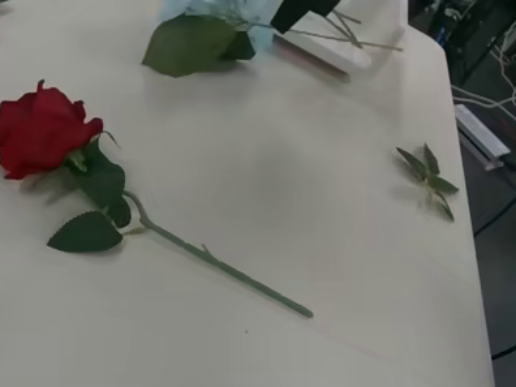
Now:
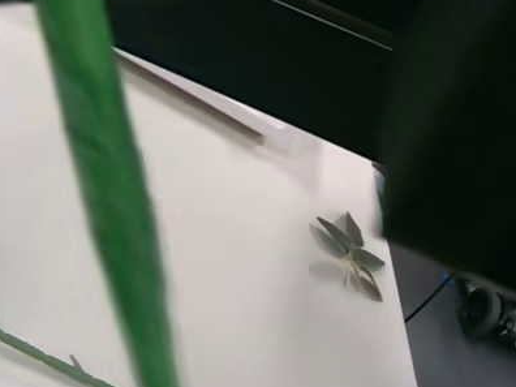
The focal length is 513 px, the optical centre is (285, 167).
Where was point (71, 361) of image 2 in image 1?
[202, 248]
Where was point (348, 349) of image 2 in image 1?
[420, 258]
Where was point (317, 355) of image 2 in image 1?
[392, 260]
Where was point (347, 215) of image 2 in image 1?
[425, 146]
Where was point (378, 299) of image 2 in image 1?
[450, 219]
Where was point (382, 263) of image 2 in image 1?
[456, 190]
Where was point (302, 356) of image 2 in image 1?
[380, 260]
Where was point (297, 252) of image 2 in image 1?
[378, 177]
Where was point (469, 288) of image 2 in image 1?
out of view
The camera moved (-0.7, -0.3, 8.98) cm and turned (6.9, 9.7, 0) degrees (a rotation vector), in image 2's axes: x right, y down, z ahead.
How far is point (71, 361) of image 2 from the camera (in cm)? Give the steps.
In image 1: (202, 248)
Lens distortion: small
Without the rotation = (202, 248) rotated by (-6.9, -9.7, 0) degrees = (106, 318)
Parallax in y = 318 - 361 = -43 px
Pixels from centre = 318 - 167 = 151 px
Depth = (focal length * move down - pixels from centre * move ahead) / parallax = (513 * (-0.3) - 151 * 8.98) / (-43) = (-153.9 - 1355.98) / (-43) = -1509.88 / (-43) = 35.1 cm
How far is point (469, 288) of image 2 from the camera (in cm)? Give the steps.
In image 1: out of view, so can't triangulate
Depth ~ 232.7 cm
